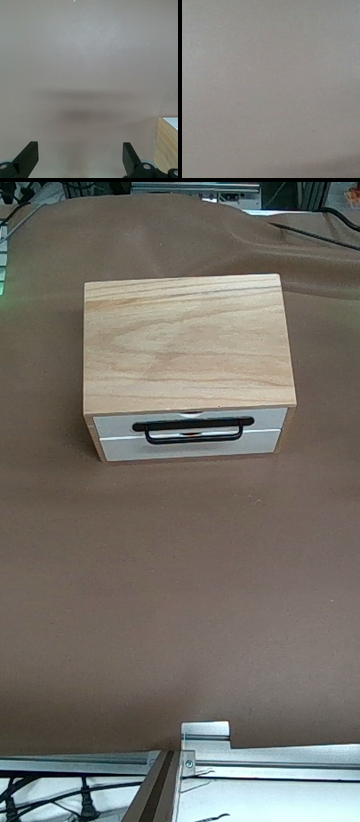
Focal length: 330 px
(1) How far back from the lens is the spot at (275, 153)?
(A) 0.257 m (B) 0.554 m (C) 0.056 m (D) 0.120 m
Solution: B
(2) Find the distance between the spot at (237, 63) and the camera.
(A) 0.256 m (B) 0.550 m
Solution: B
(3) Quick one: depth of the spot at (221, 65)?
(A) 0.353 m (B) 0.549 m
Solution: B
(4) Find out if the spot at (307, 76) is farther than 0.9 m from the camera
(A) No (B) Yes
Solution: A
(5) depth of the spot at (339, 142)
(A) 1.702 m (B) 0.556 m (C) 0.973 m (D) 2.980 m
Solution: B
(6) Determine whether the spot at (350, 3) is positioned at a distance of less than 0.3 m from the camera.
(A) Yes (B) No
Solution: B
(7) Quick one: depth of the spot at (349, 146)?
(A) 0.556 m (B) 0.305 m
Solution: A
